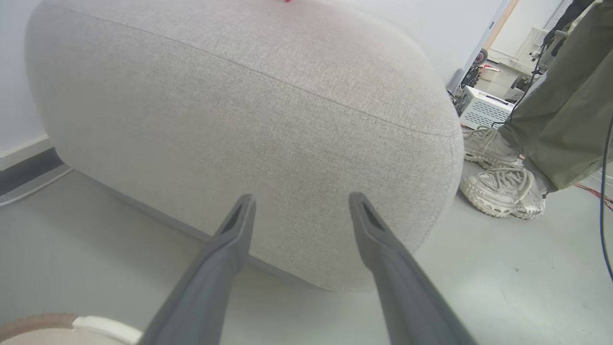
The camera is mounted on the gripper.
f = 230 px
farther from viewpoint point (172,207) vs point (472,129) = point (472,129)
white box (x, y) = (486,107)
